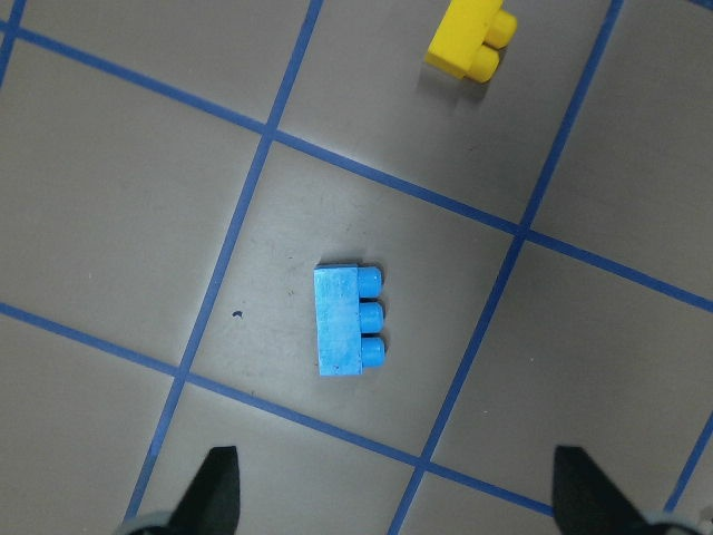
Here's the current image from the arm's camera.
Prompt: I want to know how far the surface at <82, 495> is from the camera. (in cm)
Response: About 42.4 centimeters.

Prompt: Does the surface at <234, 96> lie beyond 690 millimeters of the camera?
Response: No.

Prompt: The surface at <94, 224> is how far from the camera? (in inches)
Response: It's 15.0 inches away.

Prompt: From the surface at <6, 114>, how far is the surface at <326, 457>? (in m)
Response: Around 0.350 meters.

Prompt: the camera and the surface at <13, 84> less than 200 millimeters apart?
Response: No.

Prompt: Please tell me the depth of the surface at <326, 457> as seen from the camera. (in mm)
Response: Its depth is about 414 millimeters.

